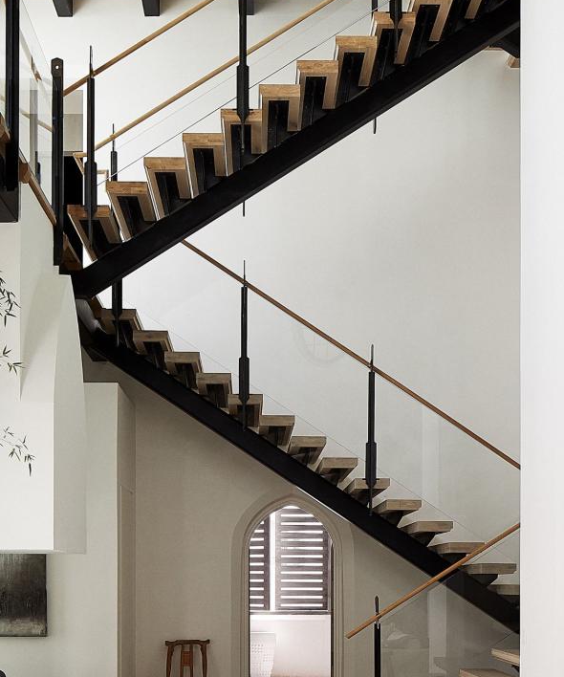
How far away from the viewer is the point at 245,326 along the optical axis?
886cm

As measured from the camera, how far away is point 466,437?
889cm

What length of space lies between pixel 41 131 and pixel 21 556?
3490 millimetres

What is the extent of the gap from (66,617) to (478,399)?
414cm

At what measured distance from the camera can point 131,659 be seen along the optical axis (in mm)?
9154

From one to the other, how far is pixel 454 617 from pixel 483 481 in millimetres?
1565

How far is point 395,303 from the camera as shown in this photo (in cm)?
1006

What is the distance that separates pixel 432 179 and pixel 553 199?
171 inches

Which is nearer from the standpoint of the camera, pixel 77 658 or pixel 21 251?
pixel 21 251

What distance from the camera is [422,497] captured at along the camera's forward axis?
8773 millimetres

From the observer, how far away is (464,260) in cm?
1012

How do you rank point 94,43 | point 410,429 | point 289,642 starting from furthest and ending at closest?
1. point 289,642
2. point 94,43
3. point 410,429

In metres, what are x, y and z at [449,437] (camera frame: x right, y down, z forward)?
(1.36, 0.80, 8.84)

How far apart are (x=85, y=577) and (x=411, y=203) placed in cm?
448

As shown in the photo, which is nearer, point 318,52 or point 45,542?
point 45,542

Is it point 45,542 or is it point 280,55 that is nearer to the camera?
point 45,542

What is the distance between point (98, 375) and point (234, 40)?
10.3 ft

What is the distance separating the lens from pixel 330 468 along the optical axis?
8.61m

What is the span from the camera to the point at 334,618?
9.71 meters

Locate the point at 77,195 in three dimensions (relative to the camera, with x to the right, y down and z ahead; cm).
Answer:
(-141, -99, 760)

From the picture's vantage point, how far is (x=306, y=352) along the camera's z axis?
8.83 meters

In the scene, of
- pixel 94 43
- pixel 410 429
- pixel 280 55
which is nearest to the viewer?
pixel 280 55

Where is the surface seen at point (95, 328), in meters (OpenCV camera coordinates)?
(-1.44, -0.08, 8.46)
